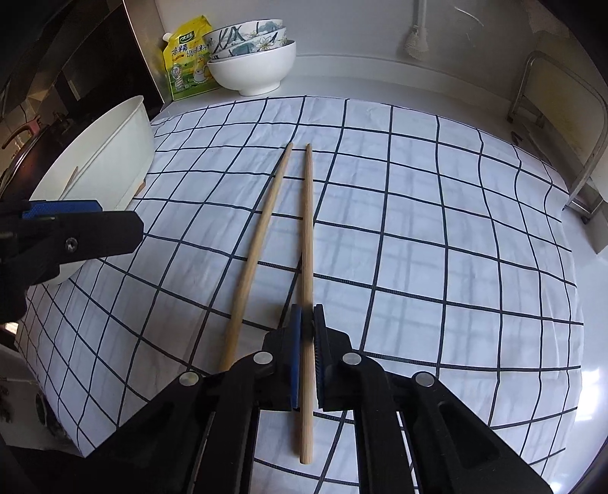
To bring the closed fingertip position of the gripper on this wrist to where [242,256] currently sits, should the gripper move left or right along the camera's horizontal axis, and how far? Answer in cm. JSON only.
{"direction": "left", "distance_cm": 4.3}

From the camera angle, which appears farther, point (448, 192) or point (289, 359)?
point (448, 192)

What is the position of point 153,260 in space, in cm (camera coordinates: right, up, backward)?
(-12.1, -0.1, -15.8)

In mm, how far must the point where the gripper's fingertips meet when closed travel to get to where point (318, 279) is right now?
28

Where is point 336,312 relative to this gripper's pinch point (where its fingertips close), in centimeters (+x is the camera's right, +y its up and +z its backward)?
(1.7, 0.7, -0.1)

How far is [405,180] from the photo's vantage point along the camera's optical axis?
17.2 cm

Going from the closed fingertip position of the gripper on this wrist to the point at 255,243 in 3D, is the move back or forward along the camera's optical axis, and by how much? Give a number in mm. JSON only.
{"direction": "forward", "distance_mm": 25}

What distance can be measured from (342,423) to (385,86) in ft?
1.377

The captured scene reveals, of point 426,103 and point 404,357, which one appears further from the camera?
point 426,103

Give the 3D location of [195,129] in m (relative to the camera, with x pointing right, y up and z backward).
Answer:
(-0.143, 0.169, -0.244)

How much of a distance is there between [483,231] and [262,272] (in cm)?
16.8

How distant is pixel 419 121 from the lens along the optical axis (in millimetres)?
177

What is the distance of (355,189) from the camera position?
0.172 meters

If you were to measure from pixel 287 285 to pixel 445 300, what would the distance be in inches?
3.90

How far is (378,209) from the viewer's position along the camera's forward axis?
161 mm

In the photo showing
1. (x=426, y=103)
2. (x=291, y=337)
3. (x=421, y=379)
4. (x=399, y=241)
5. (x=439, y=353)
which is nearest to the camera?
(x=421, y=379)

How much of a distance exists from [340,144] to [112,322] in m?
0.254

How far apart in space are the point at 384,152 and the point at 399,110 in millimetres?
54

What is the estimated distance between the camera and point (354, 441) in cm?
9.4

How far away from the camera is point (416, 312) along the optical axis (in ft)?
0.407

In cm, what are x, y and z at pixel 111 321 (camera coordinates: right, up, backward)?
(-15.8, -5.0, -13.6)

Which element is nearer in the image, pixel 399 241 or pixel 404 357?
pixel 404 357

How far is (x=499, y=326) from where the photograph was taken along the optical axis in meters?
0.109

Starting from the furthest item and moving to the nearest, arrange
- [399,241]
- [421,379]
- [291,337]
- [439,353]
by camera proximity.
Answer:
[399,241] → [439,353] → [291,337] → [421,379]

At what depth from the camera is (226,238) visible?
16.0 cm

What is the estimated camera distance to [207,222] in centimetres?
16.9

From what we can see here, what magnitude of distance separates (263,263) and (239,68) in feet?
0.901
